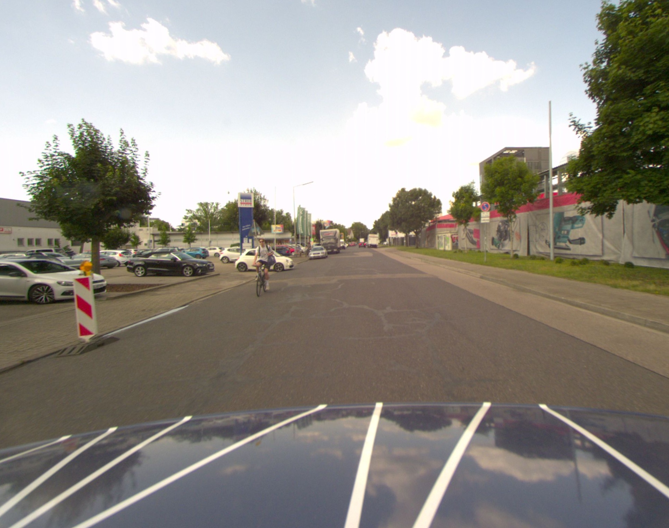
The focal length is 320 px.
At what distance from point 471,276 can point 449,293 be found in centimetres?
493

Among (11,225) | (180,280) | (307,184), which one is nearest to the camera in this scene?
(180,280)

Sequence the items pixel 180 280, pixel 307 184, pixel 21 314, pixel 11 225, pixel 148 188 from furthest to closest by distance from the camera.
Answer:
pixel 11 225
pixel 307 184
pixel 180 280
pixel 148 188
pixel 21 314

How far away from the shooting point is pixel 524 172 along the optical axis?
1813cm

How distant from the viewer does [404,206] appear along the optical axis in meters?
49.6

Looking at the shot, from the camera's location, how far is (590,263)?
50.4 feet

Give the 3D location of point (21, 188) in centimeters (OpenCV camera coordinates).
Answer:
(-1106, -277, 1315)

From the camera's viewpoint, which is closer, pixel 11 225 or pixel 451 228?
pixel 451 228

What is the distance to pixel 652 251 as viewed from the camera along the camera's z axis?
1165cm

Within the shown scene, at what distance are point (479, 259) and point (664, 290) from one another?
53.9 feet

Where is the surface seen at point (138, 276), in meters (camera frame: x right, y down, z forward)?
(-10.42, 0.59, 19.26)

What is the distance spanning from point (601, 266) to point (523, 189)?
21.1 ft

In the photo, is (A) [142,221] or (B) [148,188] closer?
(B) [148,188]

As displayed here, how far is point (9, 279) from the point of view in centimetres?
1105

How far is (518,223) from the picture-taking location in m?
23.1

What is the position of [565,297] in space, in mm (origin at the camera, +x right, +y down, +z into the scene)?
(6855, 990, 8541)

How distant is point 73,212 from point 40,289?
3.25 m

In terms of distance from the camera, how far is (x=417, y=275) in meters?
16.2

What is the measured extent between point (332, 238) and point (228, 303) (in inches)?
1410

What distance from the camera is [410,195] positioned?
49.9m

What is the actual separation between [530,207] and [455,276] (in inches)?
423

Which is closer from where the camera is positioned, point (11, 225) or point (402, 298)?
point (402, 298)

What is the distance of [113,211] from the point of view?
14340 millimetres
